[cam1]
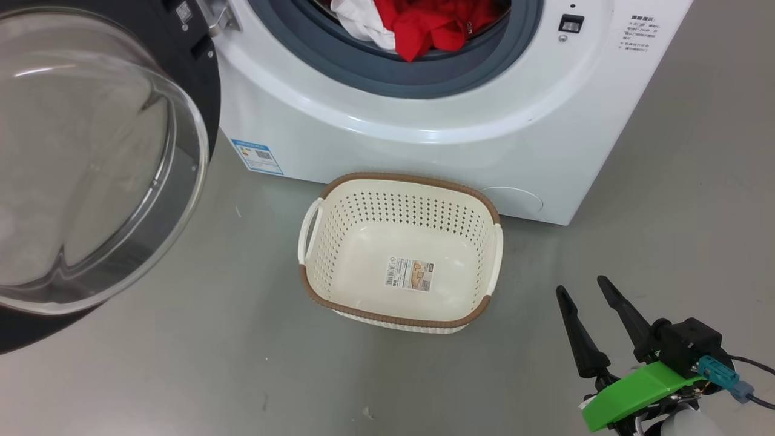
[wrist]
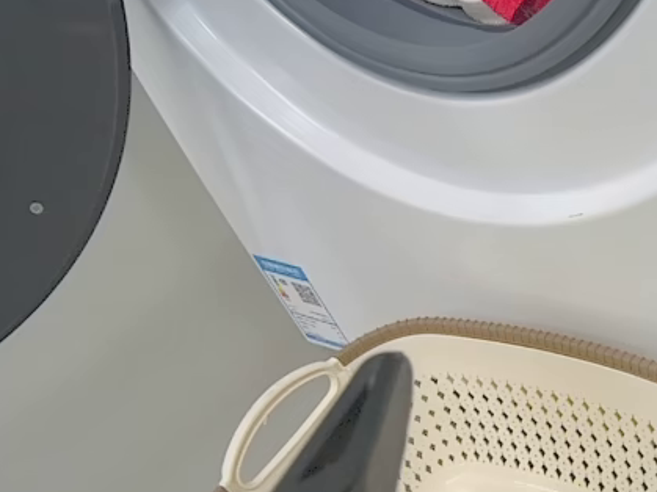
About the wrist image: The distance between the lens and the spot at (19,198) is 54 cm.
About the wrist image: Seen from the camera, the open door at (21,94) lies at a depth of 52 cm.
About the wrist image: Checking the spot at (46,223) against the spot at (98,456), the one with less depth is the spot at (46,223).
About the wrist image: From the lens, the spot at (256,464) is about 51 cm away.
